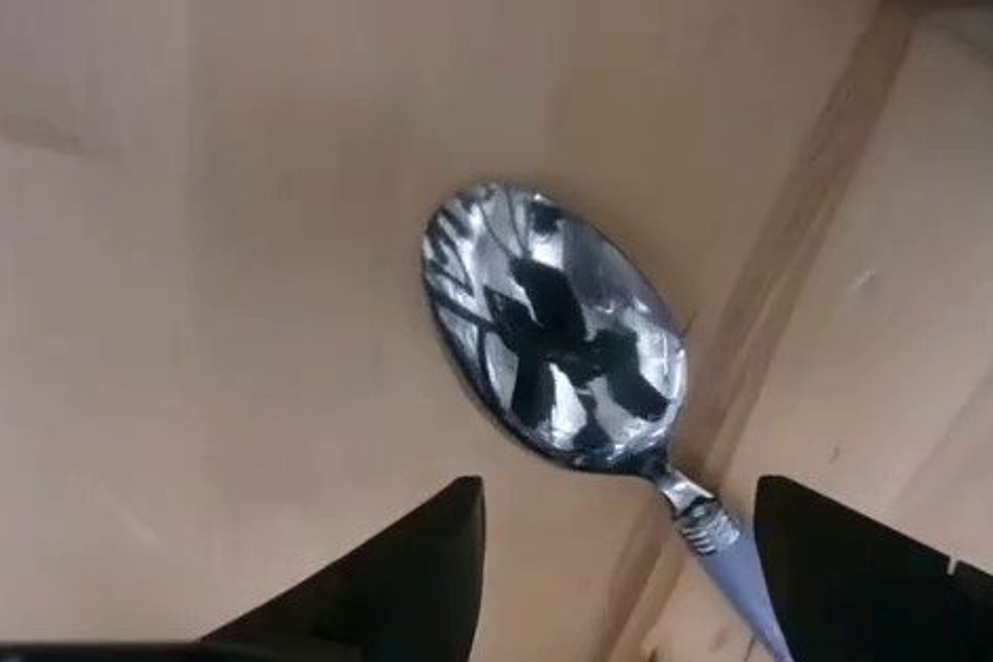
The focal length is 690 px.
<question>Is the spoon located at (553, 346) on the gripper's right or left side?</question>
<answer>left</answer>
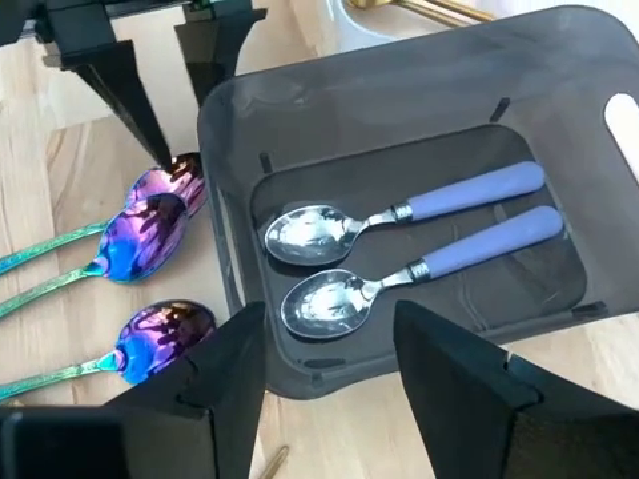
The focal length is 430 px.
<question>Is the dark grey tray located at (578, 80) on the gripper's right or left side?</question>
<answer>right</answer>
